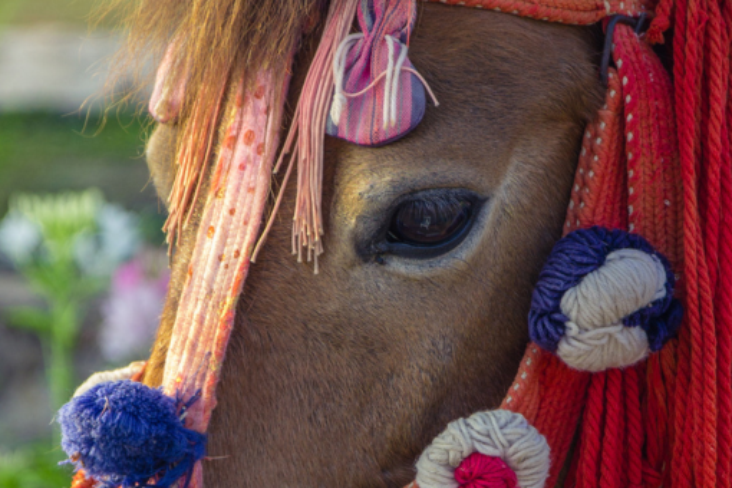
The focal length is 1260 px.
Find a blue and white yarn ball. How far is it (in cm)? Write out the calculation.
Position in the image: (603, 300)
Endpoints: (528, 326), (672, 276)
Size in the image = √((672 − 528)² + (326 − 276)²) = 152 px
Real size ≈ 6.9 cm
Depth = focal length × real size ÷ size in the image = 1260 × 6.9 ÷ 152 = 57.2 cm
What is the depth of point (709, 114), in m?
0.588
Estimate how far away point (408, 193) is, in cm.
58.3
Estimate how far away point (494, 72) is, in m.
0.599
